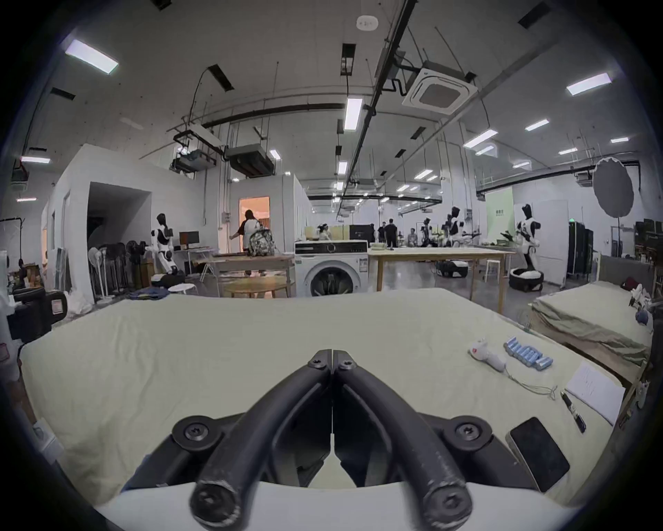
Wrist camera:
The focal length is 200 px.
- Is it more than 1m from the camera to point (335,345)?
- no
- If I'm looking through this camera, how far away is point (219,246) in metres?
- 5.60m
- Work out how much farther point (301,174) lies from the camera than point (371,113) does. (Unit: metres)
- 5.09m
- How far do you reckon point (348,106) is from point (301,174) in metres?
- 5.91m
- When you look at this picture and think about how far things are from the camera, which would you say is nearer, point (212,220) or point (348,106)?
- point (348,106)
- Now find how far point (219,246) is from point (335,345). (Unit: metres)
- 6.25m
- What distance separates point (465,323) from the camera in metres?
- 0.60m
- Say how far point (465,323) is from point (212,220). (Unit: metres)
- 6.69m
